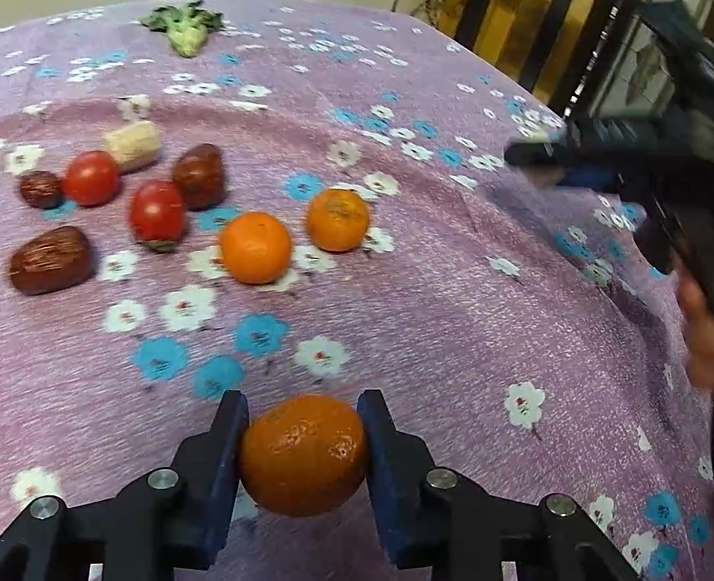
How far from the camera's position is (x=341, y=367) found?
0.542 ft

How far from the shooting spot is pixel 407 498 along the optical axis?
7.6 centimetres

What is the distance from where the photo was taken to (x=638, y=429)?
15.9cm

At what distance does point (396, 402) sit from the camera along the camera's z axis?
0.161 metres

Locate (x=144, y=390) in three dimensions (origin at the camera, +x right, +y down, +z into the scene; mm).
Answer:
(-79, 38, 134)

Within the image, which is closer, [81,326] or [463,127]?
[81,326]

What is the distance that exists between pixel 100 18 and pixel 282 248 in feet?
1.781

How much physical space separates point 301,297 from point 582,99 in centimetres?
259.0

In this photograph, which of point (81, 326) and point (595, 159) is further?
point (595, 159)

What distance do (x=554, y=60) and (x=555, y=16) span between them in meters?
0.263

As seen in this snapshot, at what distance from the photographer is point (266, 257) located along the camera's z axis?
0.169 meters

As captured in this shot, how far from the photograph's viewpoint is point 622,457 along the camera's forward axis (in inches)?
6.18

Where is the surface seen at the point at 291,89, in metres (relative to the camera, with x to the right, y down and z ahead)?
(-0.052, -0.174, 0.318)

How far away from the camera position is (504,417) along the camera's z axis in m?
0.170

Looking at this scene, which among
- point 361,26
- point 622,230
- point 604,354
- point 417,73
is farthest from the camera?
point 361,26

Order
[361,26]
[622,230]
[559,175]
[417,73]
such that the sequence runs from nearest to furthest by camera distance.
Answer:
1. [559,175]
2. [622,230]
3. [417,73]
4. [361,26]

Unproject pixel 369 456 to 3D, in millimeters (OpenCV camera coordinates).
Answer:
(4, 42, 99)

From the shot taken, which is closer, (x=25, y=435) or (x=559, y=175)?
(x=25, y=435)

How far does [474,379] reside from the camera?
0.179m

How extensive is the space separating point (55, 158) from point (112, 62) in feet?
0.626

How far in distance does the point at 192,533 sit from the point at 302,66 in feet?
1.339

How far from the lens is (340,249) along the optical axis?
201 millimetres

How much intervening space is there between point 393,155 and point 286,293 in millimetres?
120
